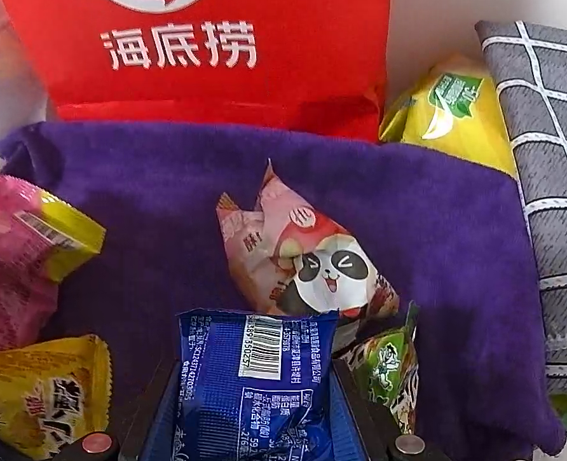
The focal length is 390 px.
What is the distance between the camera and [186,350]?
11.2cm

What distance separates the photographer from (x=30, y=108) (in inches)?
9.94

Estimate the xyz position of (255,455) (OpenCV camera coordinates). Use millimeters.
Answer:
(-6, 58, 90)

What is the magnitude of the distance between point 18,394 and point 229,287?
112 millimetres

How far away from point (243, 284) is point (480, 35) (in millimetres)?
225

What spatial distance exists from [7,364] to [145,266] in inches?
3.82

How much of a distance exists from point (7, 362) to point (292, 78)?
0.618 ft

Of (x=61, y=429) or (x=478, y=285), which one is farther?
(x=478, y=285)

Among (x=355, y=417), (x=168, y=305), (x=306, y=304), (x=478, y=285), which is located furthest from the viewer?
(x=168, y=305)

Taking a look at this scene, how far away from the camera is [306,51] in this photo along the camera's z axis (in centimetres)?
18.1

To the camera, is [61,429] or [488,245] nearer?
[61,429]

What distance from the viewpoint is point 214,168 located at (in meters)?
0.232

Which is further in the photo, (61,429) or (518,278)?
(518,278)

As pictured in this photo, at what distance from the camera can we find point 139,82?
8.49 inches

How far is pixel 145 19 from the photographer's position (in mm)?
178

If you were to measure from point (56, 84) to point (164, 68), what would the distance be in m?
0.090

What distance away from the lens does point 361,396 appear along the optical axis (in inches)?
3.67

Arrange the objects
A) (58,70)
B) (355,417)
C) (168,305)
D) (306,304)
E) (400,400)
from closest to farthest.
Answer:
(355,417) → (400,400) → (306,304) → (168,305) → (58,70)

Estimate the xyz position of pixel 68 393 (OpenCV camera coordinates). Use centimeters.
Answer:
(-8.9, 6.6, 13.5)

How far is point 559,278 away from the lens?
0.151m

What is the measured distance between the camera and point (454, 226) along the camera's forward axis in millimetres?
191

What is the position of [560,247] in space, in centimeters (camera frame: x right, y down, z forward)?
(13.5, 0.4, 15.5)

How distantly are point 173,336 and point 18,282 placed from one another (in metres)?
0.086
